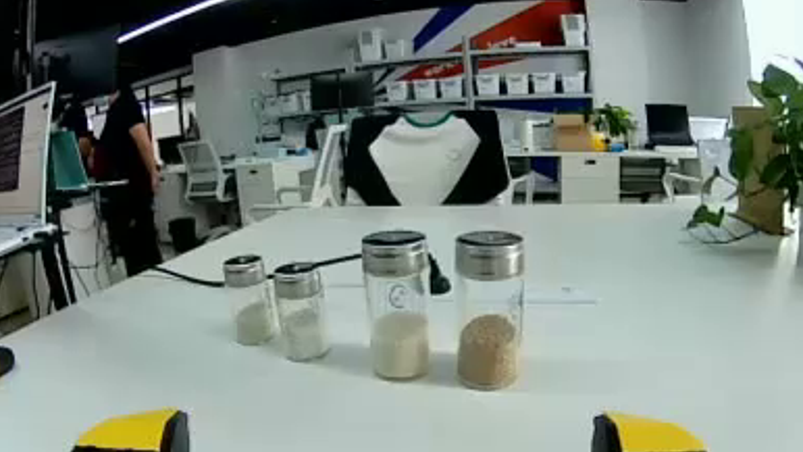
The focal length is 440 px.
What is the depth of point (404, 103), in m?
5.292
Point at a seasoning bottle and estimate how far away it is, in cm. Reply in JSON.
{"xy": [489, 255], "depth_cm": 32.1}
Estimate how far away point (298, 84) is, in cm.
559.0
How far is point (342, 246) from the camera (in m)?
0.831
